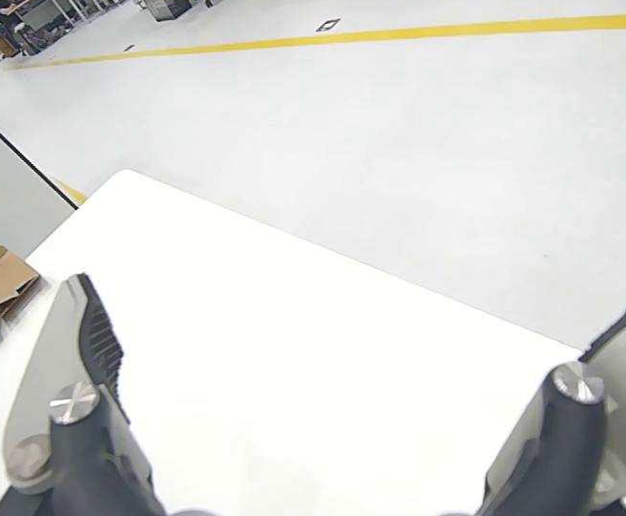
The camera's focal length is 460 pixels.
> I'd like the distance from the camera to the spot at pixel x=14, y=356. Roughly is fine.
58 centimetres
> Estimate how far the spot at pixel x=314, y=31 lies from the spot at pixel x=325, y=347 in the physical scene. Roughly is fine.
224 centimetres
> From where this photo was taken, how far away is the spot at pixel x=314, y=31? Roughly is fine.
226 centimetres
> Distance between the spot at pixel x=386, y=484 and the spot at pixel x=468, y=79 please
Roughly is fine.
159 centimetres
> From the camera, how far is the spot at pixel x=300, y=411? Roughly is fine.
35 centimetres
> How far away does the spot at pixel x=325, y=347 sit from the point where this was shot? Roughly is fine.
38 centimetres
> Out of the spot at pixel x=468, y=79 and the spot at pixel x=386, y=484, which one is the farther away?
The spot at pixel x=468, y=79
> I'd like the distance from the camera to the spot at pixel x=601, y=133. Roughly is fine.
117 centimetres
